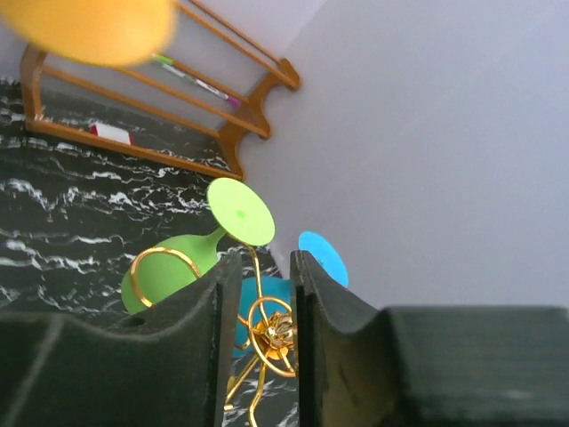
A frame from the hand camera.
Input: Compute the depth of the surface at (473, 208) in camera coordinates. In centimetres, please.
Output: 62.8
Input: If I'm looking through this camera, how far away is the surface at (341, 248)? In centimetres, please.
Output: 77.6
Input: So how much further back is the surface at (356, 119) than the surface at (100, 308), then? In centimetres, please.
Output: 28.1
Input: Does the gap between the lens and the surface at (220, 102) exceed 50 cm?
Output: yes
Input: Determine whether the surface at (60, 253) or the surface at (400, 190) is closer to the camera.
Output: surface at (60, 253)
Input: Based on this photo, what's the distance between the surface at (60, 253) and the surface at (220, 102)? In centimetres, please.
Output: 51.7
